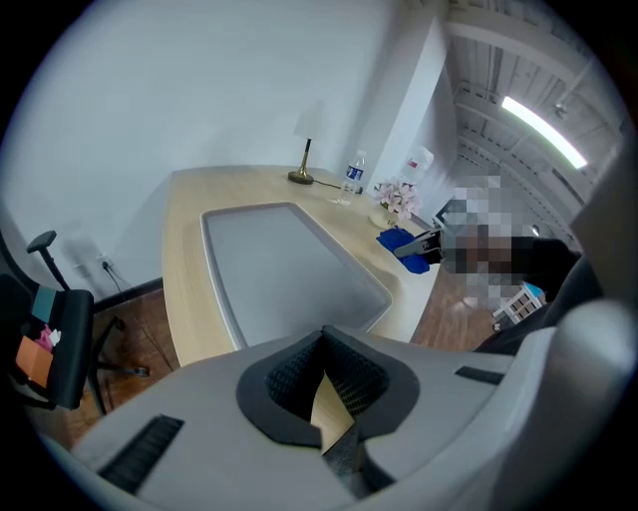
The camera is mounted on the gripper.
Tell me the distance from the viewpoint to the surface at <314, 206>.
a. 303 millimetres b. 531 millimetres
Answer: b.
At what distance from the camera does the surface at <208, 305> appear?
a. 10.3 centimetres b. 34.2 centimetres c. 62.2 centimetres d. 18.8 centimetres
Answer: d.
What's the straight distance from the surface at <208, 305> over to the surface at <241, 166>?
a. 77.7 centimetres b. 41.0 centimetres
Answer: a.
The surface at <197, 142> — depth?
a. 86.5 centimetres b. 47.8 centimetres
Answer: b.
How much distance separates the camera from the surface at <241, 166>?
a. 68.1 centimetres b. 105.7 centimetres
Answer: a.
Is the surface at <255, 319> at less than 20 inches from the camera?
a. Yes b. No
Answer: a.
